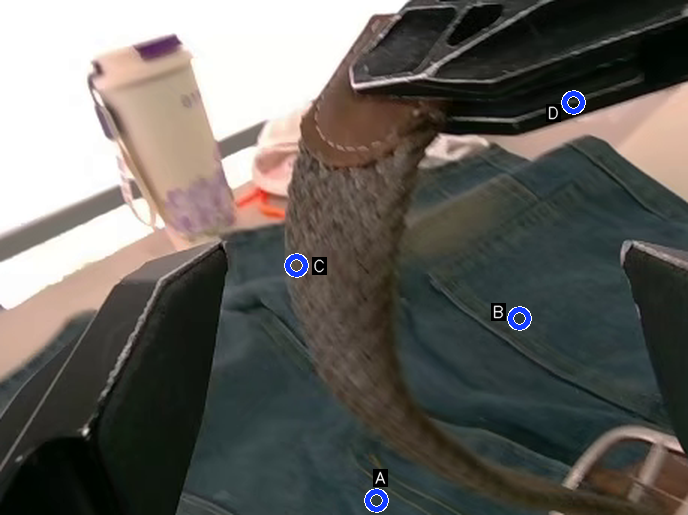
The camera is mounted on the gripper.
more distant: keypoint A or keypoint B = keypoint B
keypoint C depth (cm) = 12.4
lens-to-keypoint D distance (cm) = 9.2
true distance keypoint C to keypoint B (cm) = 22.8
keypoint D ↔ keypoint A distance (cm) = 19.6
